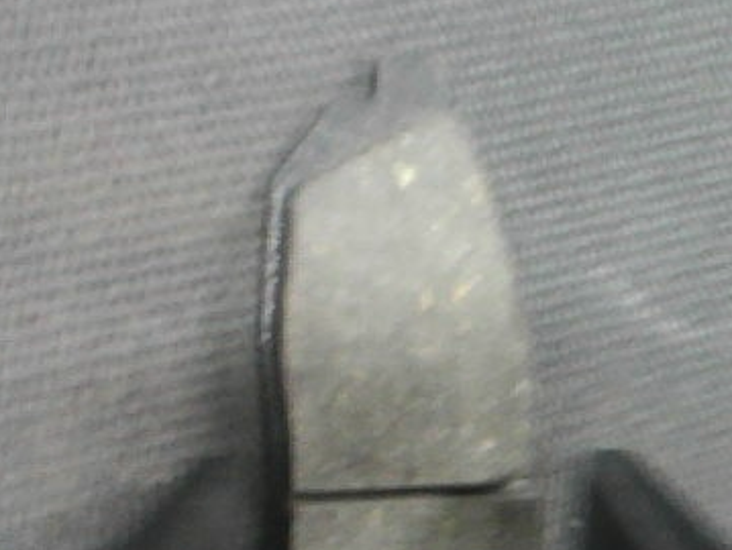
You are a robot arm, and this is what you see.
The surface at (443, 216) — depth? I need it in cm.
Around 13.1 centimeters.

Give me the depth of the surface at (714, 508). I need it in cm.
Around 16.3 centimeters.

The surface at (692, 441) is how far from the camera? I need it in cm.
Around 16.2 centimeters.

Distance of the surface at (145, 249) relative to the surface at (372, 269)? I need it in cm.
Around 3.4 centimeters.

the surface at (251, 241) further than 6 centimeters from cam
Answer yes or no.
Yes.

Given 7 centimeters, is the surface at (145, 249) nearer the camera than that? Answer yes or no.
No.

